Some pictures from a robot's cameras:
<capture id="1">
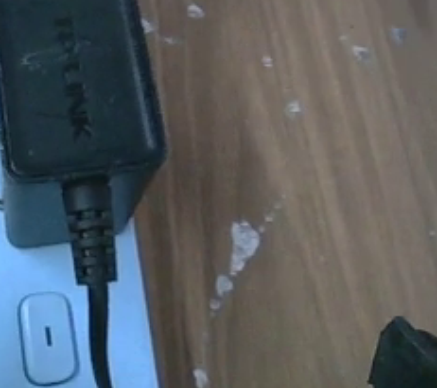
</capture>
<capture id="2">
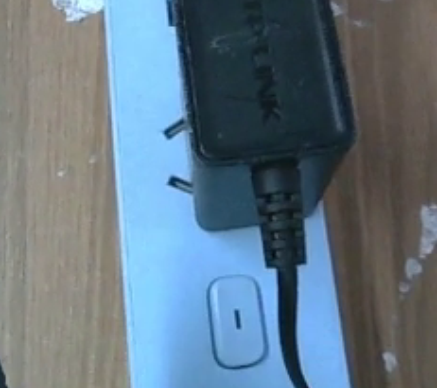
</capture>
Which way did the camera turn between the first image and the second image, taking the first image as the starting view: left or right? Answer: left
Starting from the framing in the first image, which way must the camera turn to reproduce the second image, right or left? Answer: left
